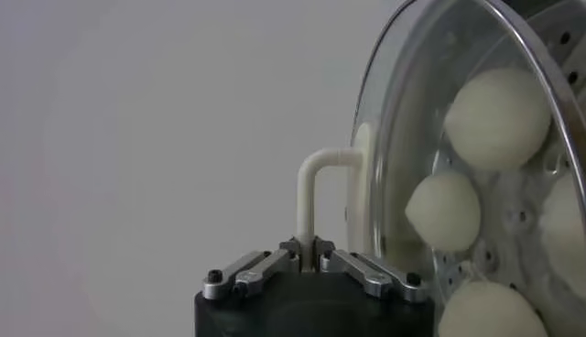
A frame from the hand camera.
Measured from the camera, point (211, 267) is 54.1 cm away.
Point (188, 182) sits 54.3 cm from the camera.
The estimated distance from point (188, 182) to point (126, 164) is 11.5 cm.
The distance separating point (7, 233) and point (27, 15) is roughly 39.6 cm.
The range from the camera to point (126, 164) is 54.0 cm.
